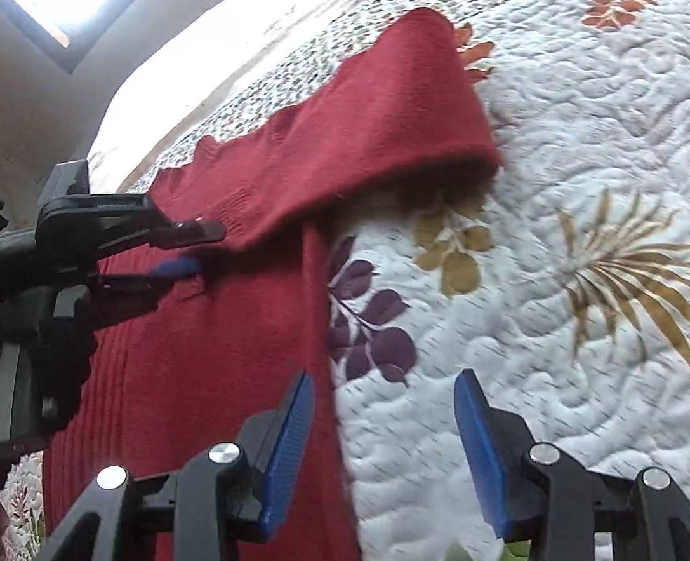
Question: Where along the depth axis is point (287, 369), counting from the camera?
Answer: 21 cm

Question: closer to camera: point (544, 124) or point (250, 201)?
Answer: point (544, 124)

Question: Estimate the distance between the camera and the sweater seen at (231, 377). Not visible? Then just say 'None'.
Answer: 24 cm

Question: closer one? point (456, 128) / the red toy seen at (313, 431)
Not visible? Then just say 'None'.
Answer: None

